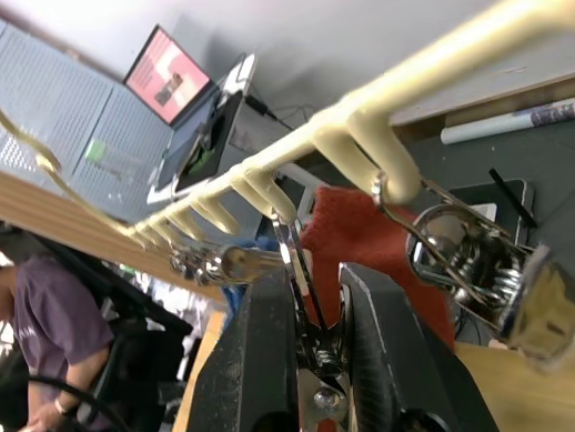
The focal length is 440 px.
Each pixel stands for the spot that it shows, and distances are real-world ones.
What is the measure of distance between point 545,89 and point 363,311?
125.6cm

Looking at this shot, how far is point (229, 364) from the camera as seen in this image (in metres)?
0.066

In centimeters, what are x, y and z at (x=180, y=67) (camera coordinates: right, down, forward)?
(-31.0, -42.9, 126.0)

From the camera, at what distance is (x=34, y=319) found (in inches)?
43.59

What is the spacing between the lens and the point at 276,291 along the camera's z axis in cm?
8.0

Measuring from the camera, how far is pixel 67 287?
3.628 ft

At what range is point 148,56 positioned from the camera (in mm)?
1272

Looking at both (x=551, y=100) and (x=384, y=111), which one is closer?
(x=384, y=111)

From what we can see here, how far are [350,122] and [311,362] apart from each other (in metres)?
0.050

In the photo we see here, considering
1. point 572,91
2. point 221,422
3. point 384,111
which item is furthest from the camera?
point 572,91

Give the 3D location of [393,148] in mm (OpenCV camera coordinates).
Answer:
(21, -13, 87)

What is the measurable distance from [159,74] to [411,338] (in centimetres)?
139.2

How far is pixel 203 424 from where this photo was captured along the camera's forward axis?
0.059 m

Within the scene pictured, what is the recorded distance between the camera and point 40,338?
43.58 inches

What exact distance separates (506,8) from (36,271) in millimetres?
1255

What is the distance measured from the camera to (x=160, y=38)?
3.928ft

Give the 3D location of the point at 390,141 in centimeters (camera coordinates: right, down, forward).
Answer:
(2.0, -1.4, 8.6)

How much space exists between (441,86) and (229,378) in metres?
0.063

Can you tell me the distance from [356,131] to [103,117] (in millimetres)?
1592

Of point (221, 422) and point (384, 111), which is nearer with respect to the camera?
point (221, 422)

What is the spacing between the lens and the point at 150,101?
1447mm

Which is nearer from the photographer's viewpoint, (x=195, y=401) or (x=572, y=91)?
(x=195, y=401)

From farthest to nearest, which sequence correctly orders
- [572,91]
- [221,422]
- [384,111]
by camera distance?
1. [572,91]
2. [384,111]
3. [221,422]
